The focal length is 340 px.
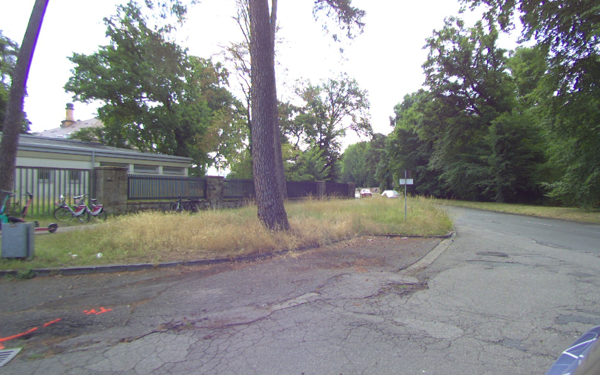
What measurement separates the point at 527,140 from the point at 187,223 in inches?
1134

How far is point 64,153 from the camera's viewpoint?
22146 mm

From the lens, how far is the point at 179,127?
100ft

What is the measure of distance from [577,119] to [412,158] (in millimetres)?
36059

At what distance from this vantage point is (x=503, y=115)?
28.5 meters

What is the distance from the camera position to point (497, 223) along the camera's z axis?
15412mm

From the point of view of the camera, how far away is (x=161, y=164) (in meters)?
27.6

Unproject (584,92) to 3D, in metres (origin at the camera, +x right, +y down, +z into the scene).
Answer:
(18.64, -5.95, 21.90)

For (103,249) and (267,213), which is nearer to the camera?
(103,249)

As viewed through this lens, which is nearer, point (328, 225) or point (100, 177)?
point (328, 225)

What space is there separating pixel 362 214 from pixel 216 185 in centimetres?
1039

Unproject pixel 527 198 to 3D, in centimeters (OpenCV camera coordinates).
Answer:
(2129, 102, 3144)

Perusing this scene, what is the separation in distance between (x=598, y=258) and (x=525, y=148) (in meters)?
25.4

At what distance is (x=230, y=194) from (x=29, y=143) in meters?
12.3

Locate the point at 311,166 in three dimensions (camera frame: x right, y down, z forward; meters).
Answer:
(1.24, -2.24, 37.75)

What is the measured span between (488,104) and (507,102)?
2420mm

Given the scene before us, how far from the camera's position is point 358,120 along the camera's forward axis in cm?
6148

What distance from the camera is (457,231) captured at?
43.0 feet

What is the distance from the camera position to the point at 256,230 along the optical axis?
8.11 meters

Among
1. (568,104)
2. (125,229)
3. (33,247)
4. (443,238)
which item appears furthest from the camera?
(568,104)

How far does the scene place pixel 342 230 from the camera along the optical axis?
33.4 feet

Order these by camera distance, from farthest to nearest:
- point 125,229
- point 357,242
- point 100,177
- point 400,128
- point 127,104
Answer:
point 400,128, point 127,104, point 100,177, point 357,242, point 125,229

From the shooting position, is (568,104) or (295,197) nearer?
(568,104)
